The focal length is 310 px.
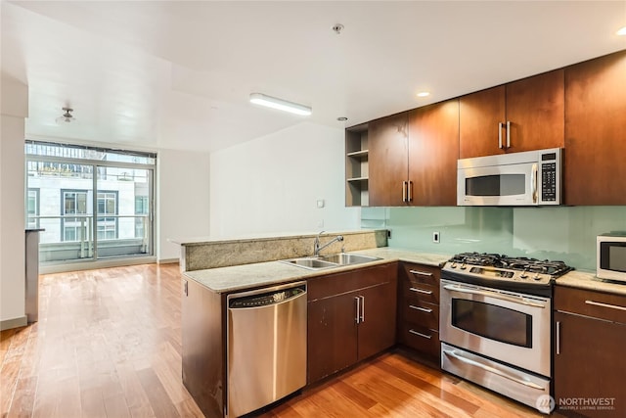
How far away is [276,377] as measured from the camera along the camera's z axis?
207cm

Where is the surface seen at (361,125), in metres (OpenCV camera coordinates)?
(0.58, -1.00, 3.70)

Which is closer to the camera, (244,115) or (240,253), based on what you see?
(240,253)

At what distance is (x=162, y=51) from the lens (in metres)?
2.01

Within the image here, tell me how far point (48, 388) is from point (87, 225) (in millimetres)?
5155

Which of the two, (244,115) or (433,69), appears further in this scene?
(244,115)

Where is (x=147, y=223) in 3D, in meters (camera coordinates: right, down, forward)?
(-3.98, 0.35, 7.36)

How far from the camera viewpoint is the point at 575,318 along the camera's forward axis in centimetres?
198

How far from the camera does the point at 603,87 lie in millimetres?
2072

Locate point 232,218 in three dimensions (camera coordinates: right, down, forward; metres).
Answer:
(-1.84, 0.22, 6.97)

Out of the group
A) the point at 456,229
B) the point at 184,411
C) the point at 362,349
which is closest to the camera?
the point at 184,411

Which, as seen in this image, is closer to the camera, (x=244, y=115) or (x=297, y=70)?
(x=297, y=70)

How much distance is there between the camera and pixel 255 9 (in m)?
1.58

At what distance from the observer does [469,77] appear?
2416mm

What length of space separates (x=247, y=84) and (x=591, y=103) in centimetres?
253

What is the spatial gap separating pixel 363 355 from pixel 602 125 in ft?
8.04

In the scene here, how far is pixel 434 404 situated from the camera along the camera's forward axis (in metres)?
2.18

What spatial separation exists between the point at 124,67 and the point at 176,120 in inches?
74.8

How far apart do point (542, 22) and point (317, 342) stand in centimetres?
246

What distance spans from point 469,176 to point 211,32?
2.31m

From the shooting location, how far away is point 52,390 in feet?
7.63

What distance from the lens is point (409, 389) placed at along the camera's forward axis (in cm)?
237

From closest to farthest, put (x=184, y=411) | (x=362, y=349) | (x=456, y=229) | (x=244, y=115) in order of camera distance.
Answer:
(x=184, y=411) < (x=362, y=349) < (x=456, y=229) < (x=244, y=115)
